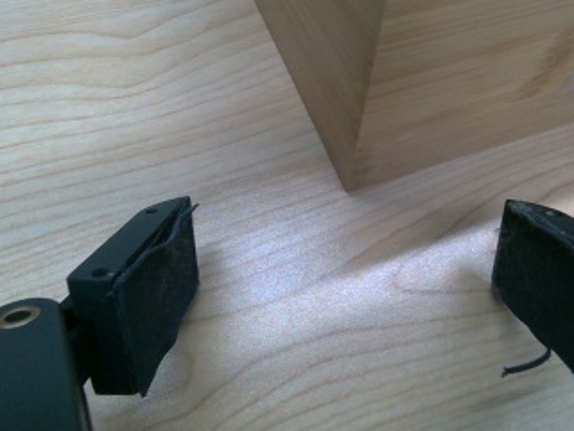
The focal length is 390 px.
- depth at the point at (194, 216): 0.11 m
- depth at the point at (495, 307): 0.10 m
- depth at the point at (79, 185): 0.12 m
- depth at the point at (180, 358): 0.10 m
- depth at the point at (447, 131): 0.10 m
